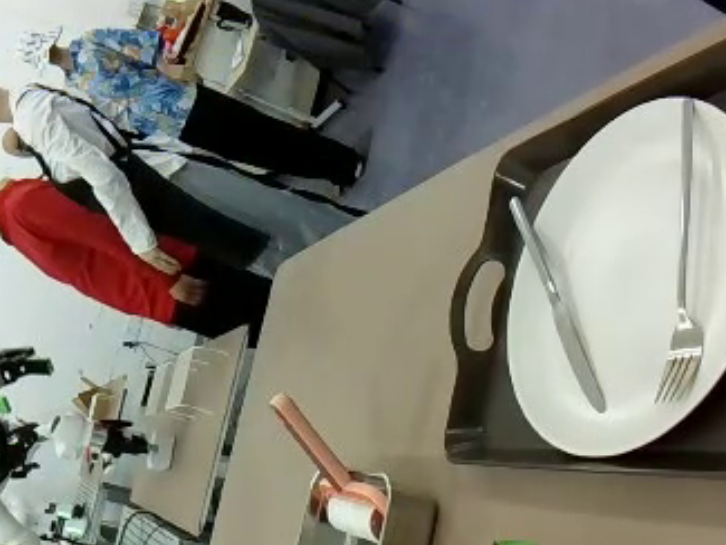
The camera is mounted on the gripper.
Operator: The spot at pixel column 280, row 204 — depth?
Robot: 230cm
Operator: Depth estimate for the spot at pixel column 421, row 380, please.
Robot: 81cm
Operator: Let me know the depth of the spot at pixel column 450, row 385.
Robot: 76cm
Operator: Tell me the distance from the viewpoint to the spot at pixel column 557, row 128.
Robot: 67cm
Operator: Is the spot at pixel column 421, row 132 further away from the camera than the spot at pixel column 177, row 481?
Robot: yes
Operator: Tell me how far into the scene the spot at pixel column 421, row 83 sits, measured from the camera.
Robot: 353cm
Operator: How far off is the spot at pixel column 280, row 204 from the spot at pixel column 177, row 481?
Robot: 87cm
